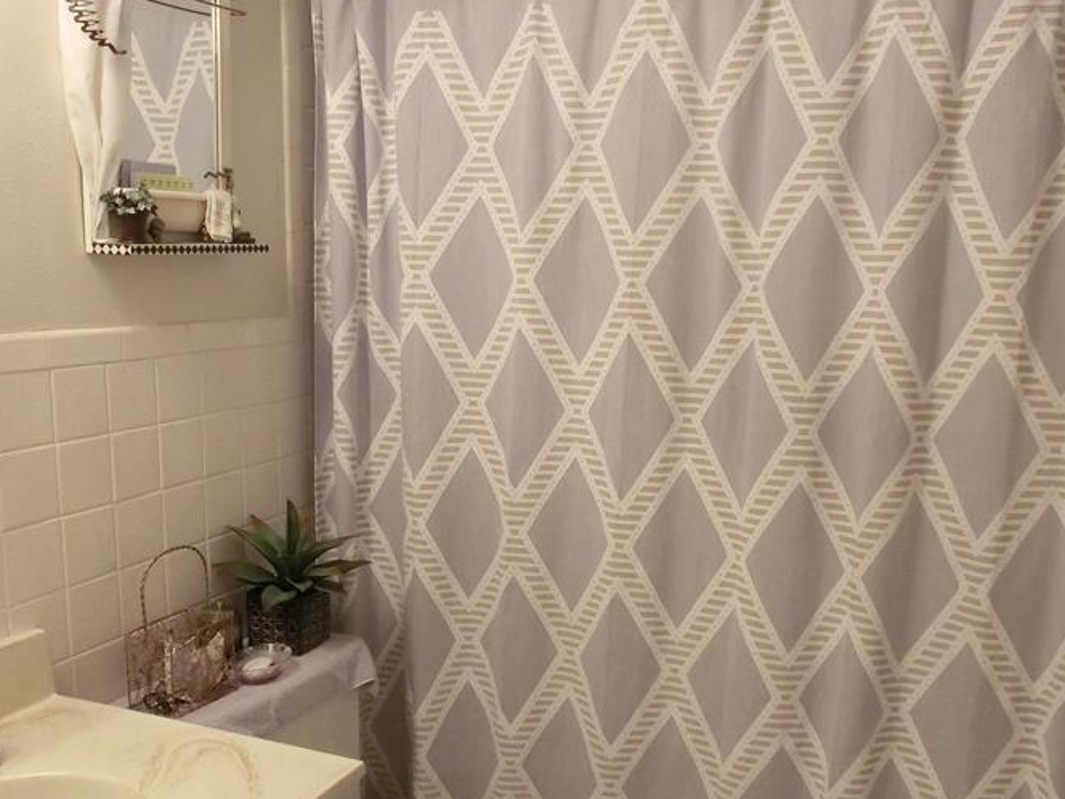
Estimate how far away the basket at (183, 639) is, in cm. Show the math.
Opposite edges: (181, 544), (181, 715)
Physical span ~ 27.2 cm
Span in pixels = 715 - 544 = 171 px
Focal length ~ 1140 px
Distance from the camera = focal length * physical span / span in pixels = 1140 * 27.2 / 171 = 181.3 cm
